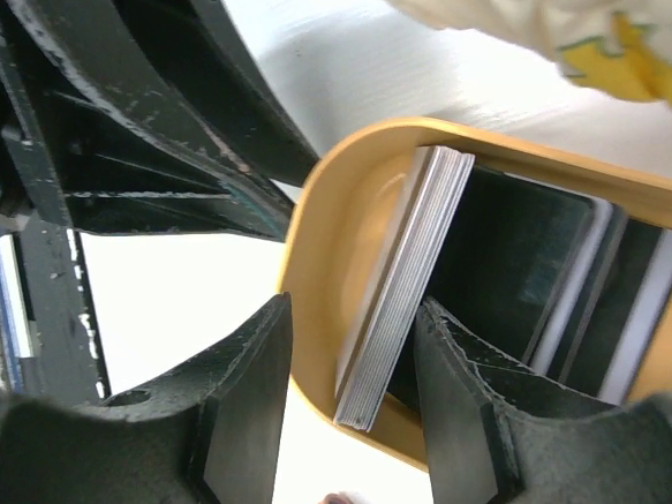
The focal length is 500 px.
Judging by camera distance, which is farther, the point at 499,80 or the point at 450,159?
the point at 499,80

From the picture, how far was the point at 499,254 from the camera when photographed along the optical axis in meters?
0.153

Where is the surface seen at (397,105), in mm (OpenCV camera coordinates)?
(24, -57, 193)

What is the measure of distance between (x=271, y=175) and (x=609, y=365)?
0.136 m

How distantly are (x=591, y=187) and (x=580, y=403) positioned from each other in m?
0.106

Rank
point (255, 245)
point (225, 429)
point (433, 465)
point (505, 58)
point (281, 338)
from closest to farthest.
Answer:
point (225, 429) < point (433, 465) < point (281, 338) < point (505, 58) < point (255, 245)

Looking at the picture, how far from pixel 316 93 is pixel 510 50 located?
78mm

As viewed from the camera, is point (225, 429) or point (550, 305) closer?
point (225, 429)

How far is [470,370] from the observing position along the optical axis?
8.7cm

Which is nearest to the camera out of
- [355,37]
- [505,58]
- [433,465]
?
[433,465]

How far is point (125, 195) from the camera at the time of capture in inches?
6.17

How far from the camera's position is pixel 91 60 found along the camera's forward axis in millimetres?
105

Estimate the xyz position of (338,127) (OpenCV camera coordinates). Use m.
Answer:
(0.001, -0.051, 0.203)

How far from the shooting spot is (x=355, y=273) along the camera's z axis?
0.194 metres

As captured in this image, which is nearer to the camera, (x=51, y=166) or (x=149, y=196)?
(x=51, y=166)

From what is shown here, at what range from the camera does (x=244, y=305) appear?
224 millimetres

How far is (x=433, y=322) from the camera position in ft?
0.376

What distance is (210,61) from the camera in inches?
5.98

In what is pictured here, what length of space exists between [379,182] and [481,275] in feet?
0.176

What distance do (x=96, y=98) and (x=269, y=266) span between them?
0.118 meters

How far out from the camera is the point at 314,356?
0.177 metres

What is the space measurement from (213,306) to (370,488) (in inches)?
4.09

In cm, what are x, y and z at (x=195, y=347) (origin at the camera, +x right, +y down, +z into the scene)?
(-6.5, 4.5, 23.6)
